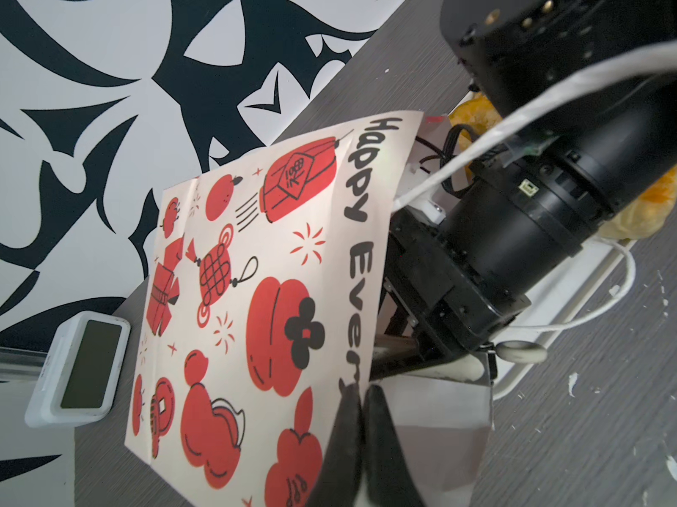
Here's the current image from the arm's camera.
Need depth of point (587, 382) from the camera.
About 19.7 centimetres from the camera.
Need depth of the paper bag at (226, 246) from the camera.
About 19.4 centimetres from the camera.
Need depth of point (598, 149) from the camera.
About 10.4 centimetres from the camera.
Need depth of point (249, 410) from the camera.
About 13.9 centimetres from the camera.
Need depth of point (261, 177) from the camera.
About 18.7 centimetres from the camera.
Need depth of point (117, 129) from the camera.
About 43.9 centimetres from the camera.
